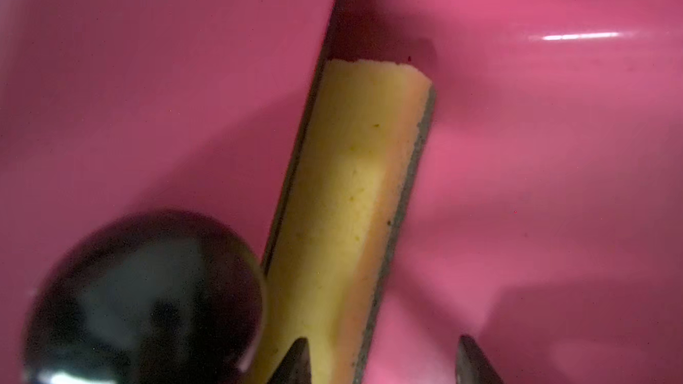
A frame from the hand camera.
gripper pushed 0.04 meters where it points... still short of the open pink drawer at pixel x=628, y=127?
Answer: No.
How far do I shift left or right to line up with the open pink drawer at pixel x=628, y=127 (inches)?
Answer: 2.7 inches to the right.
